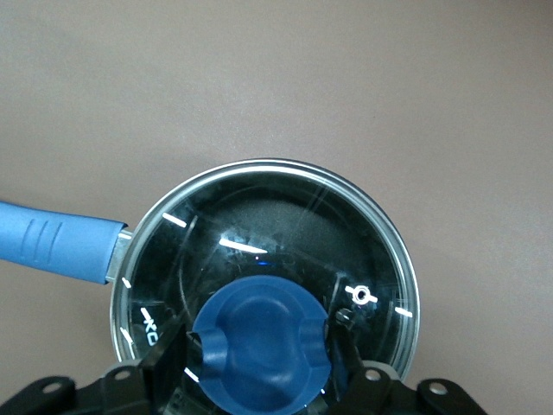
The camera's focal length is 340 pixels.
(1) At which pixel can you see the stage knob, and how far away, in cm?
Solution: can't see any stage knob
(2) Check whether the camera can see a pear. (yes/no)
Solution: no
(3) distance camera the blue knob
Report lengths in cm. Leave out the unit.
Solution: 14.4
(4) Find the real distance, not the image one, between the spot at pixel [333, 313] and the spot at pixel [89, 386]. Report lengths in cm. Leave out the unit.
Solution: 12.2
